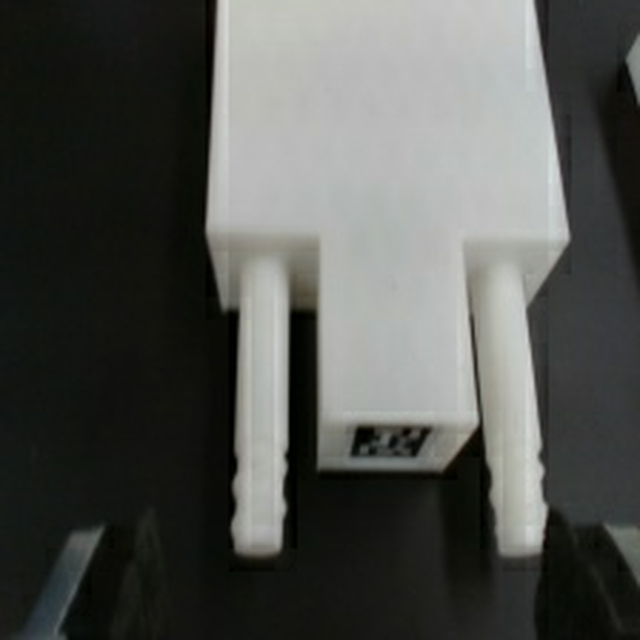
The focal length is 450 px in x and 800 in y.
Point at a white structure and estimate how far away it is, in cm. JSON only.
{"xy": [384, 170], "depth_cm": 13.1}
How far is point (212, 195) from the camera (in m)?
0.126
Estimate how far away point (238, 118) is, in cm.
13.1
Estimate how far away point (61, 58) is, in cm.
16.8
